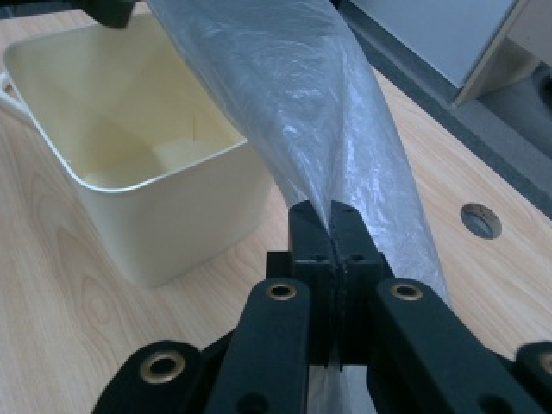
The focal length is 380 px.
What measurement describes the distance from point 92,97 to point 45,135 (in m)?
0.126

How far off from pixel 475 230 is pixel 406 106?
20.7 centimetres

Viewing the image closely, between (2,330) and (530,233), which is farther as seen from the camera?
(530,233)

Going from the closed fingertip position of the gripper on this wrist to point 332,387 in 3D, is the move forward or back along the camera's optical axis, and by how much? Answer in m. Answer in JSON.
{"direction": "back", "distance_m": 0.035}

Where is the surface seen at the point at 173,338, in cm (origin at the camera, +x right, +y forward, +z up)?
(-8.0, 29.7, -10.4)

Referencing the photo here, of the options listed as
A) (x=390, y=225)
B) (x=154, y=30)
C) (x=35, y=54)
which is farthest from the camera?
(x=154, y=30)

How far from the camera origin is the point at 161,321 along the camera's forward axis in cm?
30.3

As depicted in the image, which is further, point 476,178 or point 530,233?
point 476,178

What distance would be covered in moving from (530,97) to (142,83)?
6.288 feet

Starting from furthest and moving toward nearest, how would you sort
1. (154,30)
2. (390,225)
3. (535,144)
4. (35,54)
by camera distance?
(535,144) → (154,30) → (35,54) → (390,225)

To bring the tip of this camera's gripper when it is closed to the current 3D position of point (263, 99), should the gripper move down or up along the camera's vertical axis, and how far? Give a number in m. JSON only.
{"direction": "up", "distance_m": 0.042}

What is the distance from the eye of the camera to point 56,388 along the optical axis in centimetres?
26.5

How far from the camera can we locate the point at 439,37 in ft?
4.961

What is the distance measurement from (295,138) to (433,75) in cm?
172.0

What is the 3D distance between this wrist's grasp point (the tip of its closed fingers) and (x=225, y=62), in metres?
0.072

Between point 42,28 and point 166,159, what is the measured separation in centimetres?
28.4

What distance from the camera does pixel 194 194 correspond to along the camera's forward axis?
24.1cm

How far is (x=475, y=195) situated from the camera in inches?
17.32

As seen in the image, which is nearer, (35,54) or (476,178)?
(35,54)

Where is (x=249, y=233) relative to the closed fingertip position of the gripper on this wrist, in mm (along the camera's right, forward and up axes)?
(-37, 246, -19)

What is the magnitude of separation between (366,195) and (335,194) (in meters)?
0.011

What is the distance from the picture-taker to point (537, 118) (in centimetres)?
160.3

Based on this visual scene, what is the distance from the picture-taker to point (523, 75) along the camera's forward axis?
172.6 centimetres

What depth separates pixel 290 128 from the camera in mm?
113

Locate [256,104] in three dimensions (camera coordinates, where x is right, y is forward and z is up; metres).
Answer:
(-0.006, 0.124, 0.034)

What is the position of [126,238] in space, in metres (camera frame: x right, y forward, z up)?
(-0.096, 0.245, -0.021)

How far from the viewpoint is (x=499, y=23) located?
1301 mm
